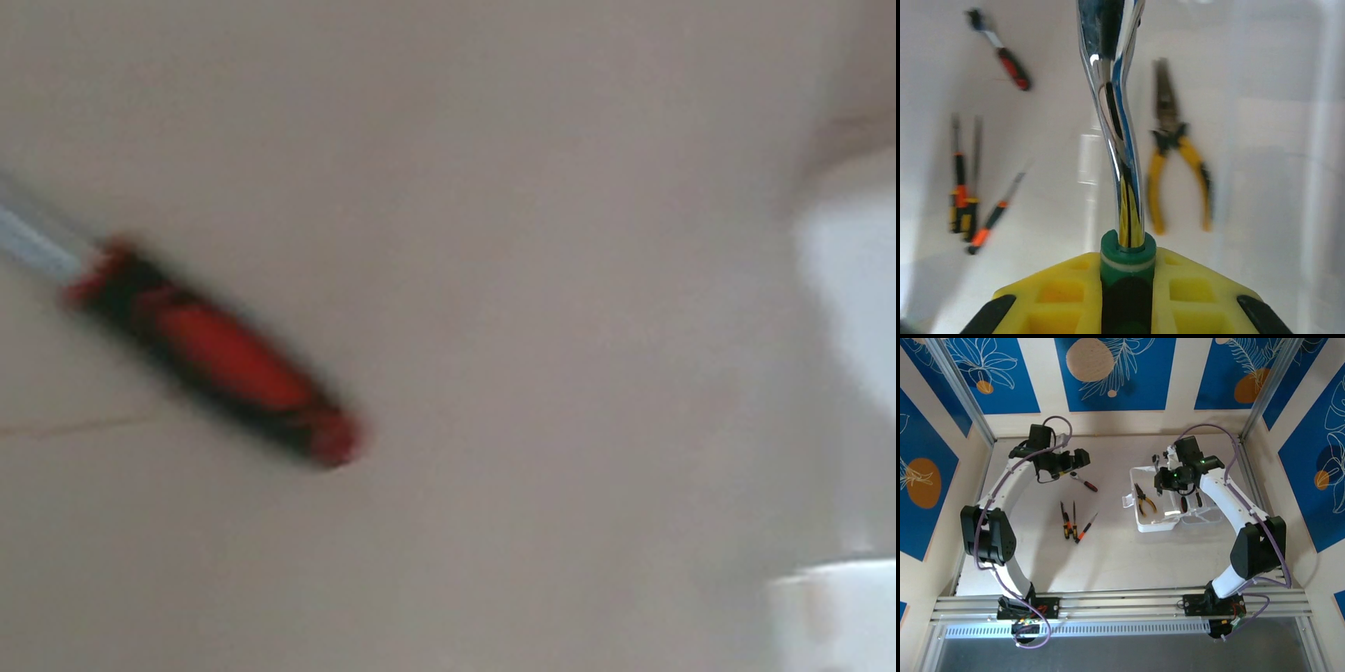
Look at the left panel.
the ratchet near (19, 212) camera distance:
9.9 in
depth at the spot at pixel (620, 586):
12.2 in
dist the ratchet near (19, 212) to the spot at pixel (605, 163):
5.5 in
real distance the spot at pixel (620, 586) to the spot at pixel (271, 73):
5.9 in
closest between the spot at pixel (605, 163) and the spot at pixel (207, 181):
the spot at pixel (207, 181)
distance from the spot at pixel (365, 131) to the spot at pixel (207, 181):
1.5 in
